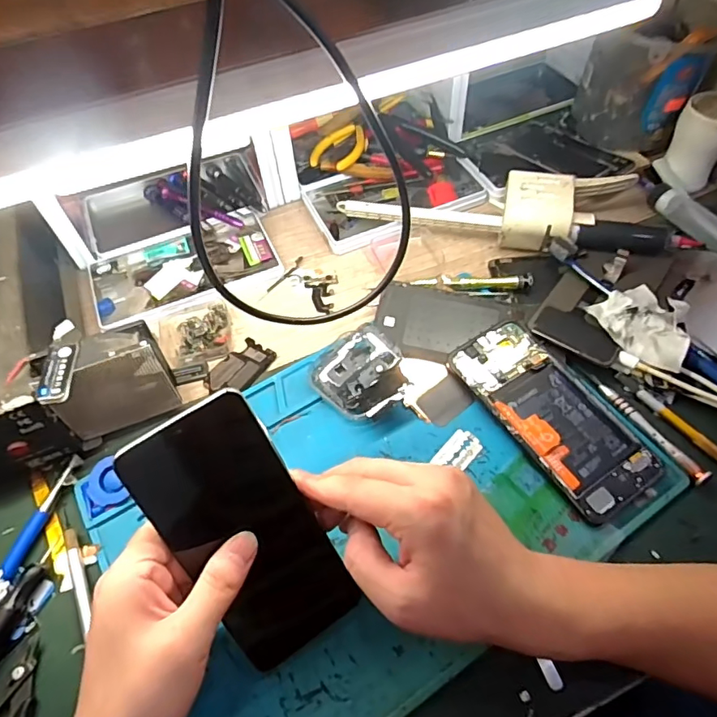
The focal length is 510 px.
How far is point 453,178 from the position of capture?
22.82 inches

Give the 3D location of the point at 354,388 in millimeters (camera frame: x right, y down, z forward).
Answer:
(-3, 24, 409)

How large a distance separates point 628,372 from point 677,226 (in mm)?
201

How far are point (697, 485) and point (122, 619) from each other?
0.374 meters

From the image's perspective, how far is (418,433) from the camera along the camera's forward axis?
1.321ft

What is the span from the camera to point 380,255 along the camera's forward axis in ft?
1.672

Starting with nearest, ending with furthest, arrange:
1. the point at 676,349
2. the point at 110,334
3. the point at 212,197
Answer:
1. the point at 110,334
2. the point at 676,349
3. the point at 212,197

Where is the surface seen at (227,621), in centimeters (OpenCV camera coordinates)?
(-7.9, 15.8, 31.0)

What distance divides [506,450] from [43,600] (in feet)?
1.111

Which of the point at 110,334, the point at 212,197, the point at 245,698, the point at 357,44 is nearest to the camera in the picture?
the point at 357,44

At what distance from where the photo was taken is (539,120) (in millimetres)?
618

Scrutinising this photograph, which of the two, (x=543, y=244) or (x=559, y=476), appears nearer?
(x=559, y=476)

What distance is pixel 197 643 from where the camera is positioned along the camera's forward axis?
249 millimetres

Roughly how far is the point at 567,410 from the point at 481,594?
0.189m

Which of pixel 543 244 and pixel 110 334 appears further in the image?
pixel 543 244

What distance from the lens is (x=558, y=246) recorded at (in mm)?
463

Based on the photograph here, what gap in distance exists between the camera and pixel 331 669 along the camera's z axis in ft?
1.037

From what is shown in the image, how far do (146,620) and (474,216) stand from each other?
428 mm

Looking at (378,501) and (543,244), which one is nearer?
(378,501)

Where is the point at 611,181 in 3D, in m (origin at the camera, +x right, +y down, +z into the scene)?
(0.239, -0.169, 0.490)

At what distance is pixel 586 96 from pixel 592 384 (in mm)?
335

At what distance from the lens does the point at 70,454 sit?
39.3cm

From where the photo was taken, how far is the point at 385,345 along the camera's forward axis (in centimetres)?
41.6
